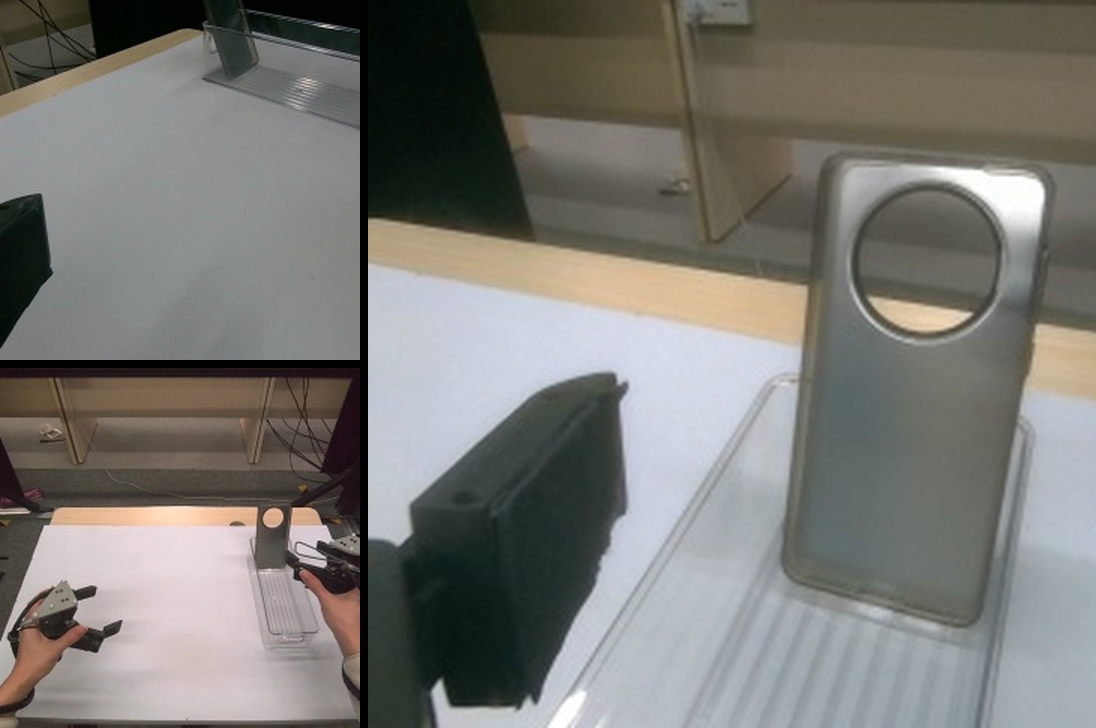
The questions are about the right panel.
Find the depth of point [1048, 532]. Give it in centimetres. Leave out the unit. 26.9
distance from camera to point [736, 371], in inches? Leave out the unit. 15.0
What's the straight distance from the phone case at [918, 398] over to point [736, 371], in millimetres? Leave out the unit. 165
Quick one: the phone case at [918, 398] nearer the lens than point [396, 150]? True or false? true
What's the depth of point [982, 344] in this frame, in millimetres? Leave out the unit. 219
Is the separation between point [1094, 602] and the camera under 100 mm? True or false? false
